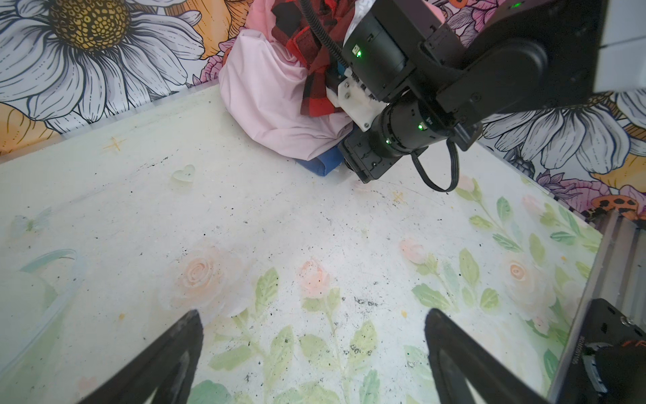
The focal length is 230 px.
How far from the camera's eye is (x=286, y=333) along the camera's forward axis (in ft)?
0.907

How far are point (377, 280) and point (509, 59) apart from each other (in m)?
0.266

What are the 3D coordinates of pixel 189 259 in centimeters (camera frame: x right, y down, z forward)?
(-17.0, 8.1, 30.6)

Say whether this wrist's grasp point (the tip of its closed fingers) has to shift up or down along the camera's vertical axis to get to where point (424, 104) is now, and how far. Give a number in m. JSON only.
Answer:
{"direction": "up", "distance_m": 0.126}

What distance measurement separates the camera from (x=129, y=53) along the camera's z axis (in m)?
0.392

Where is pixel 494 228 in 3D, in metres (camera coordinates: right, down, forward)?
(0.306, 0.054, 0.387)

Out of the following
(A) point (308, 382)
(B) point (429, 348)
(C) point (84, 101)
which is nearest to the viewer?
(B) point (429, 348)

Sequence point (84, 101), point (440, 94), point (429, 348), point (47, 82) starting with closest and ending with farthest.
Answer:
1. point (429, 348)
2. point (440, 94)
3. point (47, 82)
4. point (84, 101)

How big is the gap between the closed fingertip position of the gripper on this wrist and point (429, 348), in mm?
49

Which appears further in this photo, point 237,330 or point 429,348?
point 237,330

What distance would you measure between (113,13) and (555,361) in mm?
780

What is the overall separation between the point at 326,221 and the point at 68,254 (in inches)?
13.55

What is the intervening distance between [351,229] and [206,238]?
0.700 feet

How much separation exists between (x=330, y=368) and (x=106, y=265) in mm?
306

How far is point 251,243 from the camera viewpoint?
327 mm

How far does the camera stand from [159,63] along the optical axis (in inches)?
16.95

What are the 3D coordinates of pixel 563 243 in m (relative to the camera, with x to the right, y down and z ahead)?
(0.425, 0.078, 0.388)

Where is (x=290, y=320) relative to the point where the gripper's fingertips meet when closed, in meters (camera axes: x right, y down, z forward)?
(-0.031, 0.095, 0.190)

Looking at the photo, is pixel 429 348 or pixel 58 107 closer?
pixel 429 348

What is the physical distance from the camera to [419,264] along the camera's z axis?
1.117 ft

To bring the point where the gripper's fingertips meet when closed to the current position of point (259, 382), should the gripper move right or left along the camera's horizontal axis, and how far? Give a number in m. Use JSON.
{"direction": "left", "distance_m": 0.062}

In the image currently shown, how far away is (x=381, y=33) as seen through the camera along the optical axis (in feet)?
0.632

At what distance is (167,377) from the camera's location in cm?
7.4

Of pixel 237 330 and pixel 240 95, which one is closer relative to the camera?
pixel 237 330

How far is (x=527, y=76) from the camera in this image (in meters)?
0.139

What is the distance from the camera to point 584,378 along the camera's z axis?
286 millimetres

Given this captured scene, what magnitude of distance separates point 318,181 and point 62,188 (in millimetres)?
386
